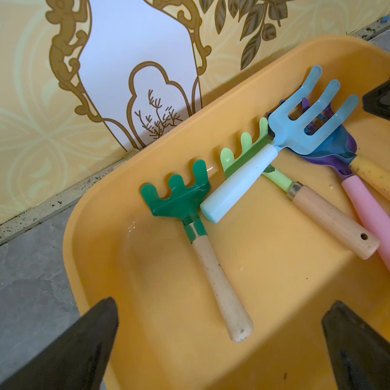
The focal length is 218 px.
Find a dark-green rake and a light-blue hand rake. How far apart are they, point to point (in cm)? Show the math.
Dark-green rake: at (180, 199), depth ≈ 24.0 cm
Light-blue hand rake: at (295, 135), depth ≈ 25.4 cm
Gap in the image plane ≈ 14.9 cm
Depth gap = 25.4 - 24.0 = 1.4 cm
Straight-line distance = √(gap in the image plane² + depth gap²) = √(14.9² + 1.4²) = 15.0 cm
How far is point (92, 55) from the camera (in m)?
0.201
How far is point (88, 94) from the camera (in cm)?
22.3
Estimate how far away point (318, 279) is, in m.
0.210
